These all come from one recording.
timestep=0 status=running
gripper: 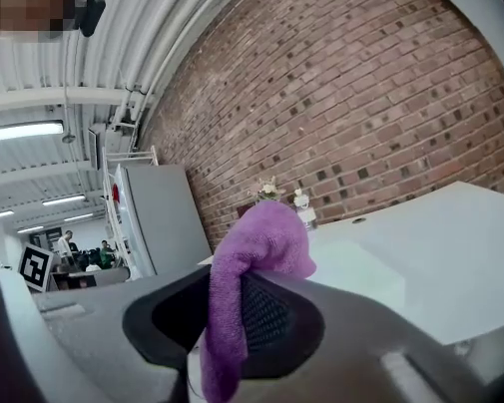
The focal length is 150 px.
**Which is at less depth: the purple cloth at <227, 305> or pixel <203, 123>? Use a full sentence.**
Comparing the purple cloth at <227, 305> with pixel <203, 123>, the nearer to the camera is the purple cloth at <227, 305>.

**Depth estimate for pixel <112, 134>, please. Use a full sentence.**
The distance from the camera to pixel <112, 134> is 152.5 centimetres.

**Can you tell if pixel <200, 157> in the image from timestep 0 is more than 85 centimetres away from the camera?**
yep

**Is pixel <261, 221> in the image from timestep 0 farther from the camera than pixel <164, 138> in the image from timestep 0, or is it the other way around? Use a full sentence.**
Comparing how far pixel <261, 221> in the image from timestep 0 and pixel <164, 138> in the image from timestep 0 are from the camera, the farther is pixel <164, 138> in the image from timestep 0.

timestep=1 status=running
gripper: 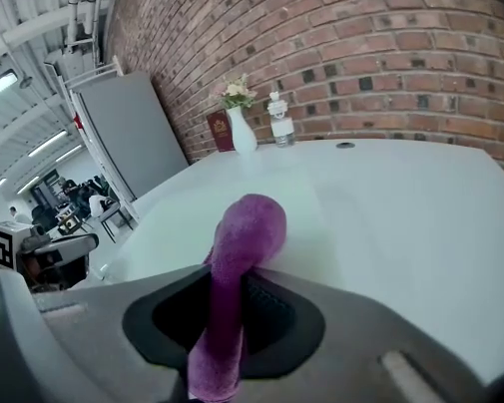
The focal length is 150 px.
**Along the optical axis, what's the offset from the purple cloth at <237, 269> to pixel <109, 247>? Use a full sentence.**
Pixel <109, 247> is farther from the camera than the purple cloth at <237, 269> by 156.1 centimetres.

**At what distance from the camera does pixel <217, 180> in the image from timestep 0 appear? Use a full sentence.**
The distance from the camera to pixel <217, 180> in the image from timestep 0 is 111.3 centimetres.

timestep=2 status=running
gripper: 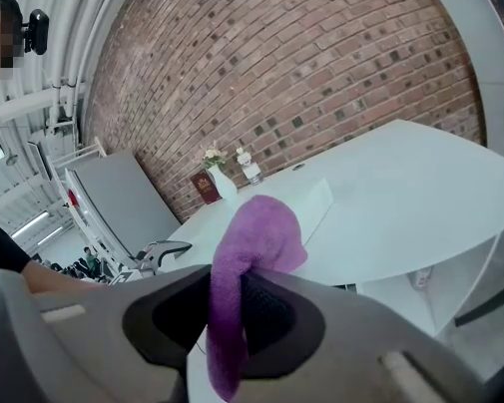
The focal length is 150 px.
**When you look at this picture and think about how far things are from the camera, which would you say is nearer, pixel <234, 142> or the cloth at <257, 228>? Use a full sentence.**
For pixel <234, 142> versus the cloth at <257, 228>, closer to the camera is the cloth at <257, 228>.

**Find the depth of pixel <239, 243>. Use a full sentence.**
The camera is separated from pixel <239, 243> by 9.8 centimetres.

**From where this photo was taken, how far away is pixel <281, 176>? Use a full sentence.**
The range from the camera to pixel <281, 176> is 69.1 centimetres.

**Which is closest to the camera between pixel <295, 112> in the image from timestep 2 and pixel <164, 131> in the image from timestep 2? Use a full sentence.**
Between pixel <295, 112> in the image from timestep 2 and pixel <164, 131> in the image from timestep 2, the one that comes first in depth is pixel <295, 112> in the image from timestep 2.

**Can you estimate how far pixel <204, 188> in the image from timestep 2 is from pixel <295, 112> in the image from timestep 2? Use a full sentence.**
The direct distance between pixel <295, 112> in the image from timestep 2 and pixel <204, 188> in the image from timestep 2 works out to 68.2 centimetres.

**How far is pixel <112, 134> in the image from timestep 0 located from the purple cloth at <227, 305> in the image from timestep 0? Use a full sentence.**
In the real scene, pixel <112, 134> in the image from timestep 0 and the purple cloth at <227, 305> in the image from timestep 0 are separated by 270.6 centimetres, point to point.

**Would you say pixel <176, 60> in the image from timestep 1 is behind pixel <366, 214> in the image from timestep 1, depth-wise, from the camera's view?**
yep

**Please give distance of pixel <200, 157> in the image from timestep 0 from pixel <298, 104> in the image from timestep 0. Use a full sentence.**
Pixel <298, 104> in the image from timestep 0 lies at a distance from pixel <200, 157> in the image from timestep 0 of about 85.2 centimetres.

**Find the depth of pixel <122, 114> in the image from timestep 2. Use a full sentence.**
The distance between the lens and pixel <122, 114> in the image from timestep 2 is 88.4 centimetres.

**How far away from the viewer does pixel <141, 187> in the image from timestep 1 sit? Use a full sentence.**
The distance from the camera to pixel <141, 187> in the image from timestep 1 is 86.8 centimetres.

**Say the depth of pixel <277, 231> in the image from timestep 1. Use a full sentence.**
By my estimate, pixel <277, 231> in the image from timestep 1 is 11.7 centimetres from the camera.

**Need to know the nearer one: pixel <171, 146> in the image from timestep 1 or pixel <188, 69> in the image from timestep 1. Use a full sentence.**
From the camera's viewpoint, the closer of pixel <171, 146> in the image from timestep 1 and pixel <188, 69> in the image from timestep 1 is pixel <188, 69> in the image from timestep 1.

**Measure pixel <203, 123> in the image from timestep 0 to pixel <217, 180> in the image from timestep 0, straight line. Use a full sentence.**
As the crow flies, pixel <203, 123> in the image from timestep 0 to pixel <217, 180> in the image from timestep 0 is 48.9 centimetres.

